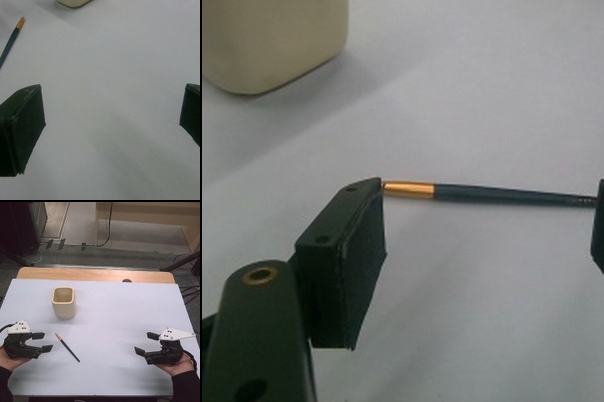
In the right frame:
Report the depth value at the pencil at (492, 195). 18.5 centimeters
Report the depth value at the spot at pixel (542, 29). 27.3 centimeters
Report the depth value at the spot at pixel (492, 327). 15.4 centimeters
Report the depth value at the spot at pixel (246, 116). 20.0 centimeters
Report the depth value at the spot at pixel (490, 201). 18.6 centimeters
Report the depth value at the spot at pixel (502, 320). 15.6 centimeters
